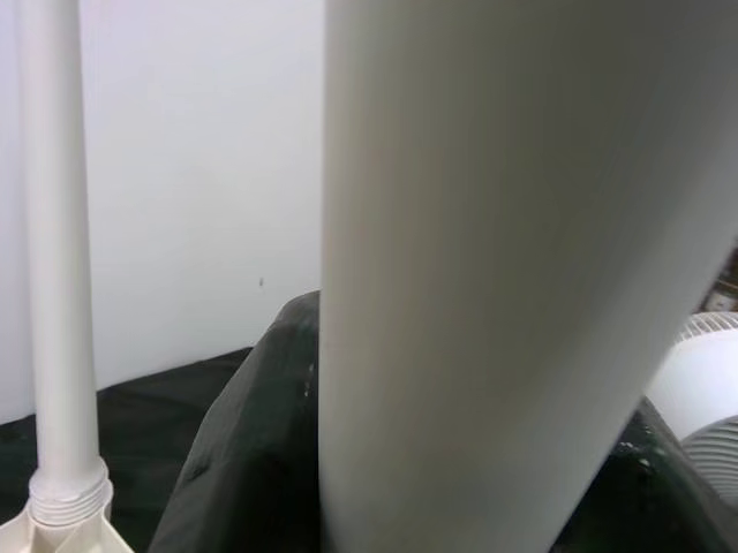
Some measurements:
<question>From this vantage point, how far off is the point at (540, 125)?
A) 3.1 cm
B) 6.1 cm</question>
<answer>B</answer>
<question>From this vantage point, how far off is the point at (442, 312)?
A) 7.1 cm
B) 14.8 cm
C) 31.1 cm</question>
<answer>A</answer>
<question>From this vantage point, how far off is the point at (396, 236)?
A) 2.8 cm
B) 7.3 cm
C) 4.5 cm</question>
<answer>B</answer>
<question>From this vantage point, how far off is the point at (430, 136)?
A) 6.9 cm
B) 12.2 cm</question>
<answer>A</answer>
<question>From this vantage point, how far off is the point at (514, 206)?
A) 9.9 cm
B) 15.0 cm
C) 6.5 cm</question>
<answer>C</answer>
<question>From this vantage point, how far off is the point at (519, 97)?
A) 6.0 cm
B) 9.1 cm</question>
<answer>A</answer>
